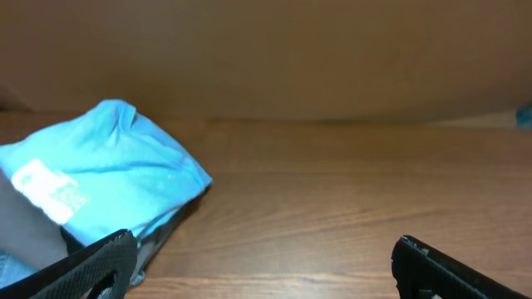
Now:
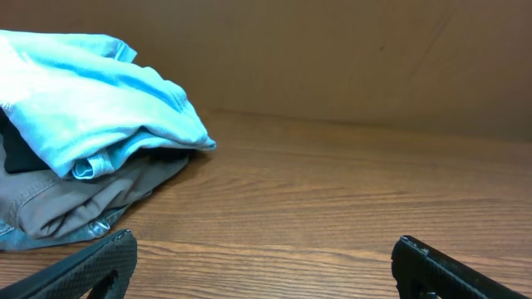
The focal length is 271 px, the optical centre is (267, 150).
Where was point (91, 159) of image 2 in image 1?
hidden
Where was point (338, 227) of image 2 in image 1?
[306, 254]
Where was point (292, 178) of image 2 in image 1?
[275, 204]
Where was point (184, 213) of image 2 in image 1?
[193, 249]
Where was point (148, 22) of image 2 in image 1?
[138, 60]
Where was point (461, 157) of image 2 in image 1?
[430, 159]
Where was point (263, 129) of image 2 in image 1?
[254, 142]
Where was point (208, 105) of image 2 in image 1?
[204, 116]
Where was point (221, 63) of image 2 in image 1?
[212, 86]
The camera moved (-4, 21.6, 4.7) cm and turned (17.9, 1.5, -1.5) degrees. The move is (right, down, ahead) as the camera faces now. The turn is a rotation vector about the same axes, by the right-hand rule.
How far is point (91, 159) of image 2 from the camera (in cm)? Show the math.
Same point in image 1: hidden, so can't triangulate
Depth ≈ 23.8 cm
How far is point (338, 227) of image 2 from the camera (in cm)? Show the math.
Same point in image 1: (306, 254)
Lens distortion: small
Corrected for the turn = (306, 254) rotated by (-17.9, -1.5, 1.5) degrees = (301, 369)
Disparity in y = 369 − 227 = 142 px
Pixels from centre = 369 − 150 = 219 px
Depth = (focal length × move down − pixels from centre × move ahead) ÷ disparity = (271 × 21.6 − 219 × 4.7) ÷ 142 = (5853.6 − 1029.3) ÷ 142 = 4824.3 ÷ 142 = 34.0 cm
